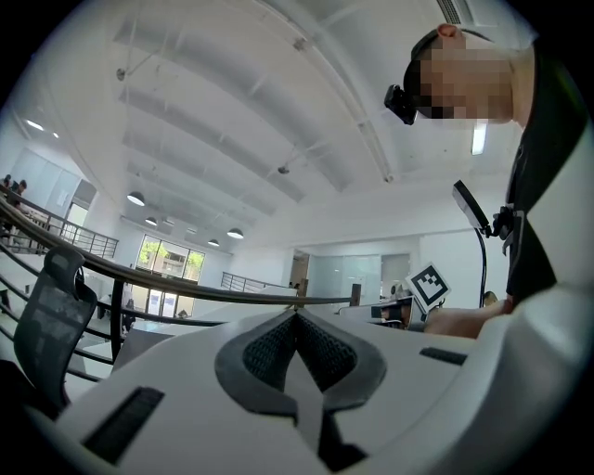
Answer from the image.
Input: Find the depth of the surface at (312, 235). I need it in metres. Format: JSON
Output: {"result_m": 3.84}
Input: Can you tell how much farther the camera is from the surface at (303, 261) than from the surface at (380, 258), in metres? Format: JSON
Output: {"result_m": 1.45}
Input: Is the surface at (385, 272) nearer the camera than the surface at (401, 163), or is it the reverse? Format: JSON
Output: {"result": "surface at (401, 163)"}
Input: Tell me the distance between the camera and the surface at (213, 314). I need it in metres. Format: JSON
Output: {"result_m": 2.01}
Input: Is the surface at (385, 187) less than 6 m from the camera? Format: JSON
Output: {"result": true}
